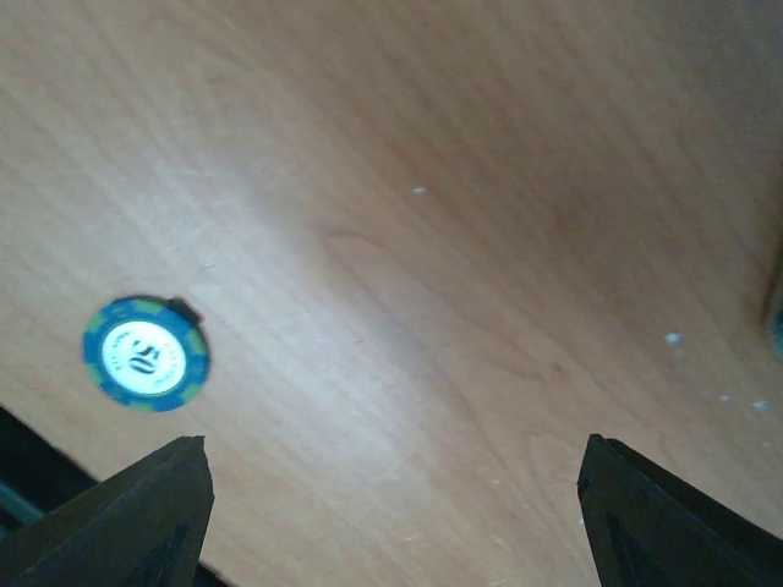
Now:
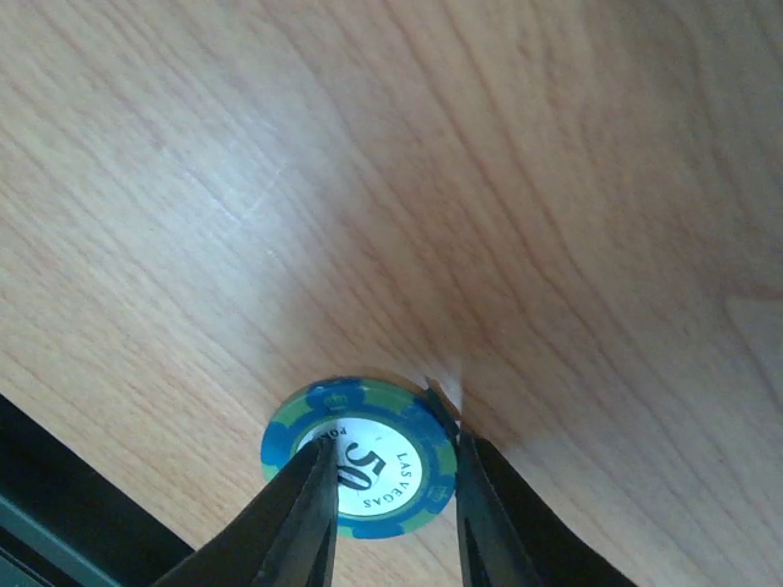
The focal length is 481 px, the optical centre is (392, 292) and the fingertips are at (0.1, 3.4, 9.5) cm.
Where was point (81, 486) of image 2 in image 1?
out of view
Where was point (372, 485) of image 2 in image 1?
[155, 369]
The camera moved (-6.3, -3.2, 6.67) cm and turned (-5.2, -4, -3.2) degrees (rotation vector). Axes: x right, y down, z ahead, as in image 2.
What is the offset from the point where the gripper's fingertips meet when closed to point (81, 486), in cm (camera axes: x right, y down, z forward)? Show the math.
Same point in image 1: out of view, so can't triangulate
Depth ≈ 11.7 cm
Right of the camera ≈ -7.7 cm
Down from the camera ≈ 4.8 cm
From the fingertips = (right, down, depth) - fingertips = (-7.7, 4.8, 11.7) - (0.1, 3.4, 9.5) = (-7.8, 1.4, 2.2) cm
Between the fingers? no
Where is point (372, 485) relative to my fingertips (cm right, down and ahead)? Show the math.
Same point in image 1: (155, 369)
Lens distortion: small
With the camera's turn undone = (155, 369) rotated by (5.2, 4, 3.2) degrees = (195, 311)
Shift in x = 195 - 372 = -177 px
Pixels from centre = 195 - 392 = -197 px
Depth = (focal length × move right - pixels from centre × move ahead) / shift = (481 × (-6.3) - (-197) × 6.67) / (-177) = (-3030.3 - (-1313.99)) / (-177) = -1716.31 / (-177) = 9.7 cm
Right of the camera = (x - centre x) × depth / focal length = (372 - 392) × 9.7 / 481 = -0.4 cm
Down from the camera = (y - centre y) × depth / focal length = (485 - 292) × 9.7 / 481 = 3.9 cm
From the fingertips = (right, down, depth) - fingertips = (-0.4, 3.9, 9.7) - (0.1, 3.4, 9.5) = (-0.5, 0.5, 0.2) cm
Between the fingers? yes
